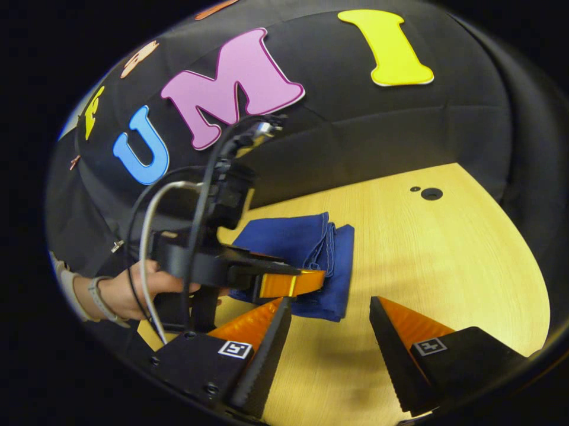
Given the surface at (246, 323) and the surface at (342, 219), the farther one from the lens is the surface at (342, 219).
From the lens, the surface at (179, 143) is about 48.1 cm away.
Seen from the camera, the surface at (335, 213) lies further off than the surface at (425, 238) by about 18.6 cm.
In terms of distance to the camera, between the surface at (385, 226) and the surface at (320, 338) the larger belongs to the surface at (385, 226).
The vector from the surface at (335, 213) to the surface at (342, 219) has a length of 3.3 cm.
